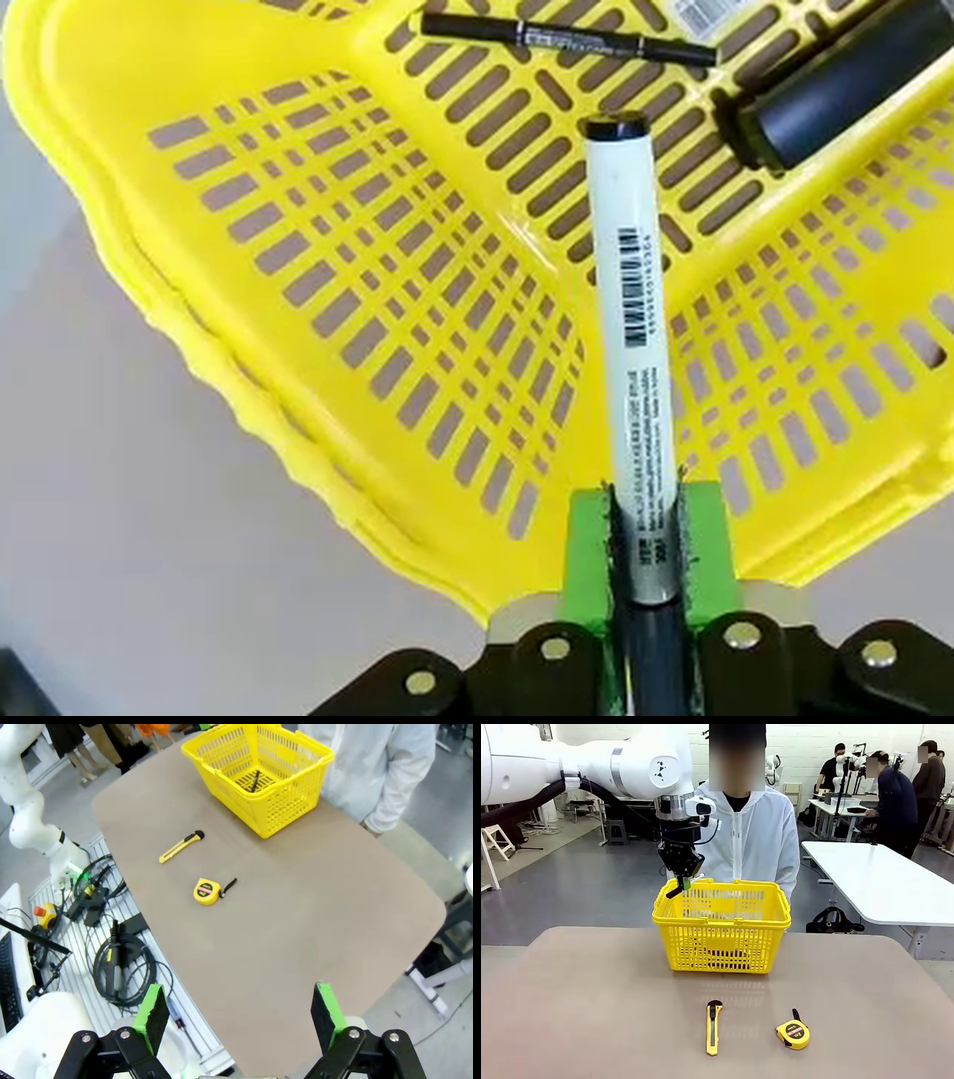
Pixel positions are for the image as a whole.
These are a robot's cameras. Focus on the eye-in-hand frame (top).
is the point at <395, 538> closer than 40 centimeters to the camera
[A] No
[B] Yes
[B]
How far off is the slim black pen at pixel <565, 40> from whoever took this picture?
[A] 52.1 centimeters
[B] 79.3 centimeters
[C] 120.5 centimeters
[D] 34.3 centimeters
[D]
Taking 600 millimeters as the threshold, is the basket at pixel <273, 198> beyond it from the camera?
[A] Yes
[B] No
[B]
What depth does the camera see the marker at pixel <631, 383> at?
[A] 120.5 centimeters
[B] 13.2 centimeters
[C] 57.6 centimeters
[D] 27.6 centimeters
[B]
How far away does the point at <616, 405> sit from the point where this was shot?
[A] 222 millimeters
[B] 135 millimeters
[B]
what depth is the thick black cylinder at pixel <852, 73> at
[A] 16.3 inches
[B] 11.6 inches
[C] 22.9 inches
[B]
